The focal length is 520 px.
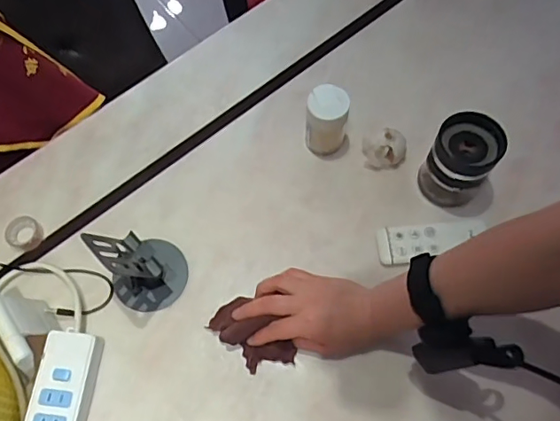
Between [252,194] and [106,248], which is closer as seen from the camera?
[106,248]

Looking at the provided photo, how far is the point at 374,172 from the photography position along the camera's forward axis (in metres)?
0.703

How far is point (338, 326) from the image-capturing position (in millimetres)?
544

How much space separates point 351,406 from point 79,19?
58.1 cm

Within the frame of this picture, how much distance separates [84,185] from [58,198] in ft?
0.121

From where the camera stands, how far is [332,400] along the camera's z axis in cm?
56.7

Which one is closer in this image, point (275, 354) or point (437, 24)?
point (275, 354)

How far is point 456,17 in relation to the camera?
865 millimetres

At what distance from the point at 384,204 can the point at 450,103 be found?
22.0 cm

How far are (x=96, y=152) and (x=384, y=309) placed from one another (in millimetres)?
430

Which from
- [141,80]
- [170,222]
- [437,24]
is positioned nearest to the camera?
[170,222]

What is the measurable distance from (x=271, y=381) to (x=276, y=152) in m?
0.301

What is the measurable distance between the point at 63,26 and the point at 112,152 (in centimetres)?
17.4

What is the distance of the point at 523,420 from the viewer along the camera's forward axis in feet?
1.840

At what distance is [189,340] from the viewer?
59.5 centimetres

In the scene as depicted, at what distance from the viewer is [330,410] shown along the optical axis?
22.15 inches

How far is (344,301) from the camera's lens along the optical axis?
55.7cm

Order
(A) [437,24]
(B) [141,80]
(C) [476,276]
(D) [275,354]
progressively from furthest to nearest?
(A) [437,24]
(B) [141,80]
(D) [275,354]
(C) [476,276]

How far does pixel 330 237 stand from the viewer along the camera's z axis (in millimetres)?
655

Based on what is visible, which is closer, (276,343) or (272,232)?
(276,343)

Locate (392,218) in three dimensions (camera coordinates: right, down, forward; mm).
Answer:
(142, 10, 669)

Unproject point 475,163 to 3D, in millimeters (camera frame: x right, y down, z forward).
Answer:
(221, -53, 600)

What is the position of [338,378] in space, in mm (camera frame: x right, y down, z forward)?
(64, 185, 575)
